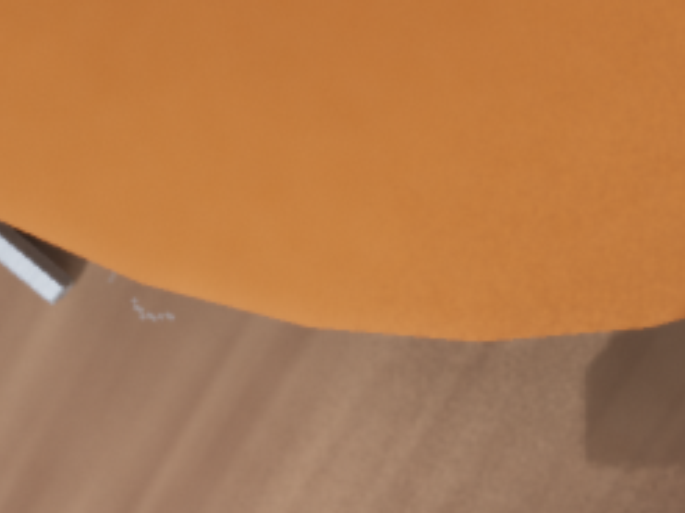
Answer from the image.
Measured from the camera, the surface at (575, 481) is 5in away.
Seen from the camera, the surface at (453, 356) lies at a depth of 5in.
In camera coordinates, the surface at (539, 159) has a depth of 4in.
In this image, the depth of the surface at (348, 422) is roughly 5in.
